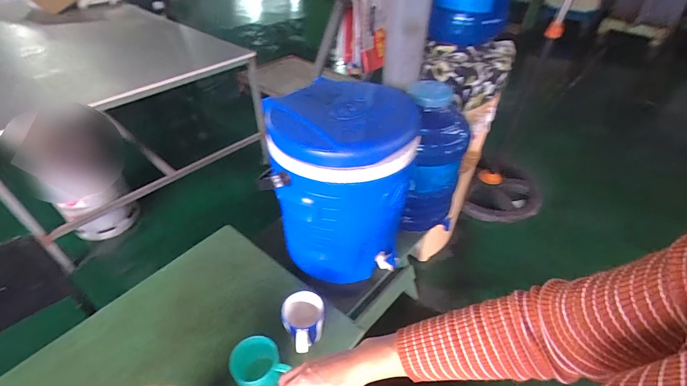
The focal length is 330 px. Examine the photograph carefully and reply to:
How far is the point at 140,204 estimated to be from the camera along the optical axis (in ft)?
6.061

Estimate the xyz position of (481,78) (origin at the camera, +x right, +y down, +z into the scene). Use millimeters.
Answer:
(456, -381, 1108)

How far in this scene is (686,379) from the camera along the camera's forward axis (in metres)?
0.178

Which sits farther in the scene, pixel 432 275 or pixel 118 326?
pixel 432 275

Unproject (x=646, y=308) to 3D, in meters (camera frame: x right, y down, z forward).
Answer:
(0.217, 0.083, 0.239)

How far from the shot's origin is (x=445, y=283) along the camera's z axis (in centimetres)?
161.3

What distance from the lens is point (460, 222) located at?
1.871 meters

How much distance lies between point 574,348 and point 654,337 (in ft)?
0.256

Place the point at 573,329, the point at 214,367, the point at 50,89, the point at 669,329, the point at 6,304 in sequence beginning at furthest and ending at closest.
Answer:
the point at 50,89, the point at 6,304, the point at 214,367, the point at 573,329, the point at 669,329

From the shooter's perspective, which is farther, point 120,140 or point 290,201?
point 120,140

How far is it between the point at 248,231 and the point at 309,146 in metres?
1.625

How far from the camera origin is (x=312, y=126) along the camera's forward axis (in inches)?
24.72

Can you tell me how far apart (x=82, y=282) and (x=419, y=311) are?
156.4 centimetres

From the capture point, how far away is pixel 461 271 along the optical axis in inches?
67.24

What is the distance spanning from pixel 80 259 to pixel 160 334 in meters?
1.471

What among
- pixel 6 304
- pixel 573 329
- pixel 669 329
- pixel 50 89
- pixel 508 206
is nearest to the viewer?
pixel 669 329

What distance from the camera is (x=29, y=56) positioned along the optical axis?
207.2cm

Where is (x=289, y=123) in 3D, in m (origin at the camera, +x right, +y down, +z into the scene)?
(-0.103, -0.132, 0.637)

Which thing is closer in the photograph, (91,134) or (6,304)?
(6,304)

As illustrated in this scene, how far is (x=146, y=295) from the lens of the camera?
0.781 m

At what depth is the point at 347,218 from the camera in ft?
2.267

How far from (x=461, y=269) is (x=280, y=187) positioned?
1346mm

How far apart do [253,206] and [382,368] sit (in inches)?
69.59
